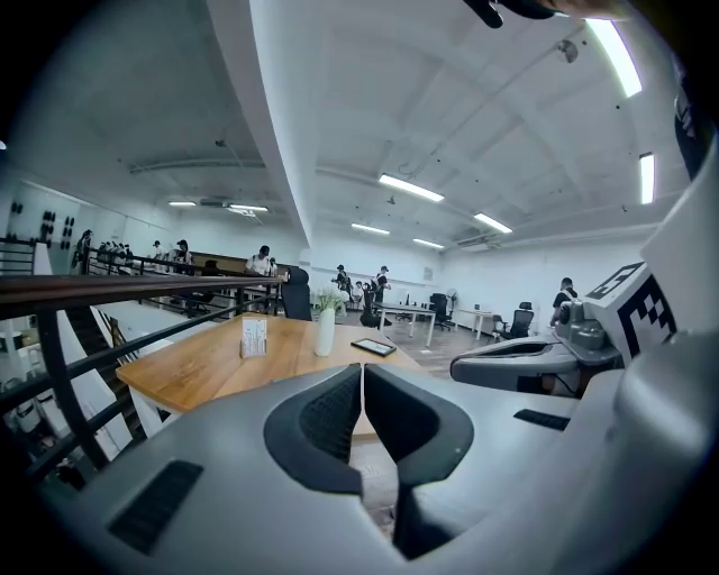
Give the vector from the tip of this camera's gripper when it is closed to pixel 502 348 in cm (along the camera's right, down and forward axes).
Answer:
(13.2, 1.0, 2.2)

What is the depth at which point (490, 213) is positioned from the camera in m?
3.964

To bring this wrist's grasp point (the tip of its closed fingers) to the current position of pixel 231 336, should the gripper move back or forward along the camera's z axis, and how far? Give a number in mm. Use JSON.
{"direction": "forward", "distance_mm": 537}

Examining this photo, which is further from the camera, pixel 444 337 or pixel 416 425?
pixel 444 337

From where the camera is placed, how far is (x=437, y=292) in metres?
6.088

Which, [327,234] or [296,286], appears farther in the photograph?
[327,234]

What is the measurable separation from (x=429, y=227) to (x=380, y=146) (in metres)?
3.851

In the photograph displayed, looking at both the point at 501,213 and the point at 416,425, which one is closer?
the point at 416,425

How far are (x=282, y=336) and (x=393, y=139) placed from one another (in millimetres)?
3323

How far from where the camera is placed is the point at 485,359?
0.118m

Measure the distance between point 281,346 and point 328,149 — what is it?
3565 mm

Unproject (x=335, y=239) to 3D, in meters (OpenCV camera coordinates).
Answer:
(-0.847, -1.530, 5.662)

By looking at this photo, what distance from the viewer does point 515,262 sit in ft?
13.464

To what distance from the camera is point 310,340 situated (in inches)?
32.96

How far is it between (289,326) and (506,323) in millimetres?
4800

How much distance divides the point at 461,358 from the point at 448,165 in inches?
155.15

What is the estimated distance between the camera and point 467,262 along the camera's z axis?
229.90 inches

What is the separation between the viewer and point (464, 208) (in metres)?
4.093

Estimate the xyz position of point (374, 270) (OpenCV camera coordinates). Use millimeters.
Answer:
(501, -493, 5798)

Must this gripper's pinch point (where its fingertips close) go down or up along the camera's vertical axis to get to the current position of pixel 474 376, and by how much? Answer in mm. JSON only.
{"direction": "down", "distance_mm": 25}

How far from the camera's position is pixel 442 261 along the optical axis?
6.181 m

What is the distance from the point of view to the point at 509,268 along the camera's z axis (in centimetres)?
425.8

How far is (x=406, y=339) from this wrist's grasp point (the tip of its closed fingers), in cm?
382.4

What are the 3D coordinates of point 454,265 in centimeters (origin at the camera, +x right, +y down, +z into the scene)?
(375.9, -74.9, 623.7)

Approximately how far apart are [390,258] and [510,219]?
4069mm

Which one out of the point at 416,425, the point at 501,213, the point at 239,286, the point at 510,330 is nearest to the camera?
the point at 416,425

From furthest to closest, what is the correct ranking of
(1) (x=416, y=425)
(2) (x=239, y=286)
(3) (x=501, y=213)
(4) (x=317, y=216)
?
(4) (x=317, y=216), (3) (x=501, y=213), (2) (x=239, y=286), (1) (x=416, y=425)
